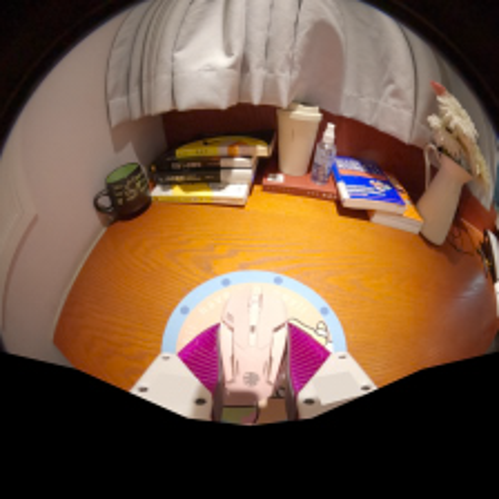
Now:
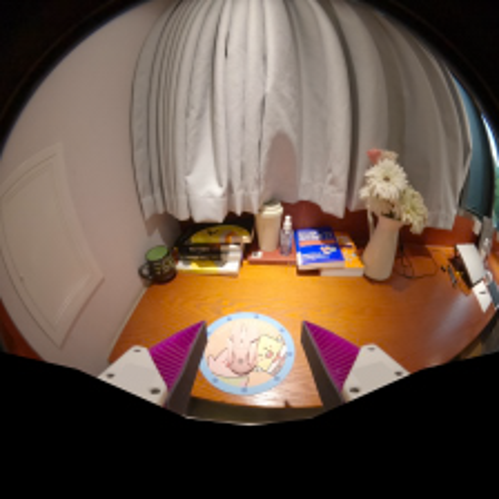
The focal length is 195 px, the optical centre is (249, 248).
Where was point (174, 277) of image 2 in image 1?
[146, 209]
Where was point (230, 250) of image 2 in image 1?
[235, 166]
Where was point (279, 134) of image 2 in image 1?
[323, 23]
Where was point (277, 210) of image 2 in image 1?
[314, 113]
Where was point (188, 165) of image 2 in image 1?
[180, 41]
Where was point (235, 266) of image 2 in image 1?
[241, 190]
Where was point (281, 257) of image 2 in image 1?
[314, 185]
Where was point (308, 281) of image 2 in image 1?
[355, 227]
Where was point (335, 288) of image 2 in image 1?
[392, 244]
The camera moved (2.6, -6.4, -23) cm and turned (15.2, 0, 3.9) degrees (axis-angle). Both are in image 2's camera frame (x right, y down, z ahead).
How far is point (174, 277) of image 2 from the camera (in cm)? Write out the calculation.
Same point in image 1: (146, 209)
Lens distortion: too large to triangulate
Estimated depth ≈ 61.2 cm
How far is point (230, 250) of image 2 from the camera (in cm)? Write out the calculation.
Same point in image 1: (235, 166)
Lens distortion: too large to triangulate
Estimated depth ≈ 61.0 cm
